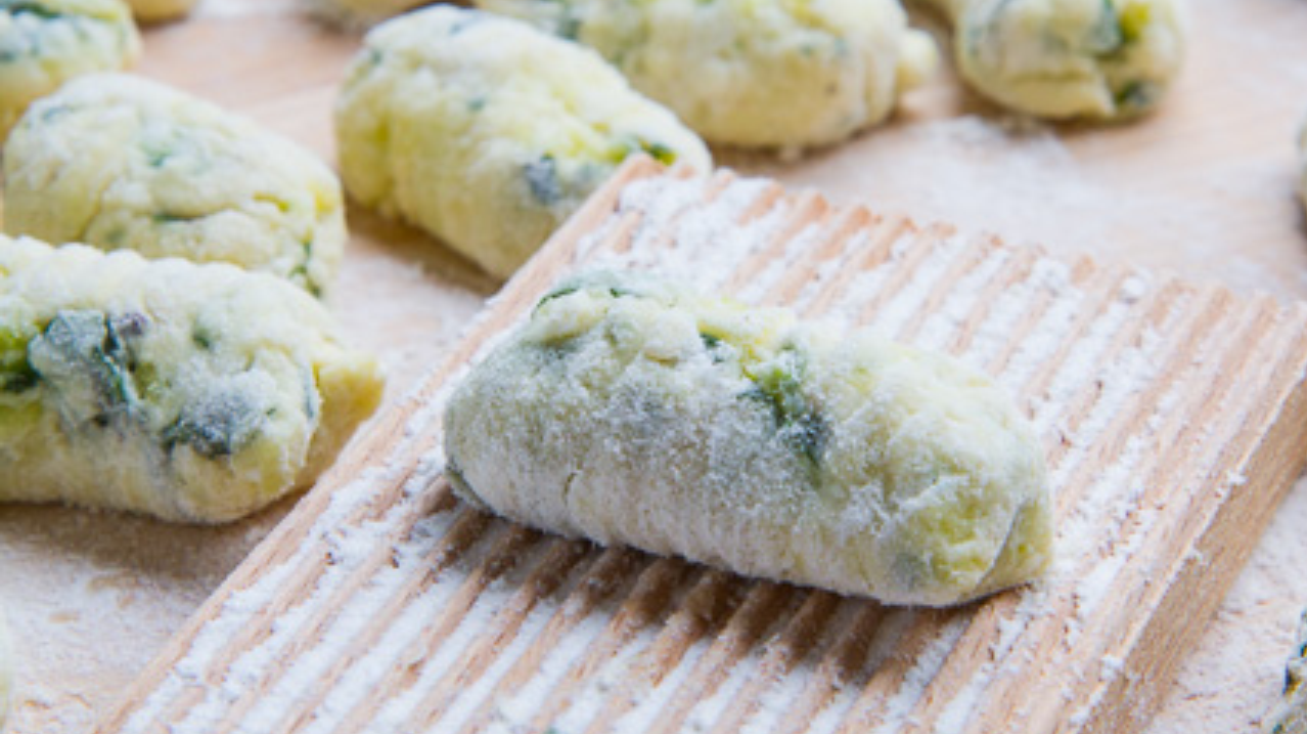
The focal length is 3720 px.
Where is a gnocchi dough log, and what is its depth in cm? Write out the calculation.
Location: (753, 446)
Edge pixels: (464, 385), (1047, 508)
Span in the image = √((1047 - 464)² + (508 - 385)²) = 596 px
True span ≈ 4.5 cm
Distance = focal length · true span / span in the image = 3720 · 4.5 / 596 = 28.1 cm
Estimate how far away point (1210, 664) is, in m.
0.300
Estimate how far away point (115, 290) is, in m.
0.311
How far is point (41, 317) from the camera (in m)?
0.309
